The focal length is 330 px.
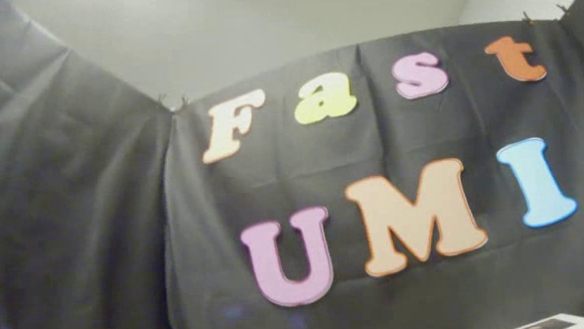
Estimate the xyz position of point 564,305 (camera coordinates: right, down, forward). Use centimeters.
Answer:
(70.8, 41.4, 55.8)

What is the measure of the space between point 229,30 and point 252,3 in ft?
0.603

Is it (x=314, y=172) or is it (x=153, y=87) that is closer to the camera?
(x=314, y=172)

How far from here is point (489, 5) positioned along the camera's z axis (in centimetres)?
143.1

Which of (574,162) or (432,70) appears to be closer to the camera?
(574,162)

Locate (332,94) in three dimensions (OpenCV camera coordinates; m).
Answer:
(0.136, -0.302, 1.209)

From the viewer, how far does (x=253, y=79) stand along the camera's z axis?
4.739 feet

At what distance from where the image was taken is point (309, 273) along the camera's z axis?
0.933 metres

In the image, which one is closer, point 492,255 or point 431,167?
point 492,255

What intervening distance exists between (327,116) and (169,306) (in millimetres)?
957

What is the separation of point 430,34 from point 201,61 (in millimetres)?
1086

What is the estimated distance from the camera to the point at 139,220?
3.797 ft

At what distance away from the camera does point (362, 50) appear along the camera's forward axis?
130.0cm

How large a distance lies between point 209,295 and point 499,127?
1.167 metres

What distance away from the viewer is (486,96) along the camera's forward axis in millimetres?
969

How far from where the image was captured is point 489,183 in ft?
2.761

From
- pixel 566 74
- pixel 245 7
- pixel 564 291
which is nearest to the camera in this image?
pixel 564 291

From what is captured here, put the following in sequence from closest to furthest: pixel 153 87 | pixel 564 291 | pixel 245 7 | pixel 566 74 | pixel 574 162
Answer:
pixel 564 291, pixel 574 162, pixel 566 74, pixel 245 7, pixel 153 87

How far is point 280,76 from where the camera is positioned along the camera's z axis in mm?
1381

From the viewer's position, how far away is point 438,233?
2.740 feet

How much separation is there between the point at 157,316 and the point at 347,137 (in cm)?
97.0

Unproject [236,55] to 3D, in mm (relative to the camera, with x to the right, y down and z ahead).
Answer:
(-324, -651, 1608)

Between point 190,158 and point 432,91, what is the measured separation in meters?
0.983
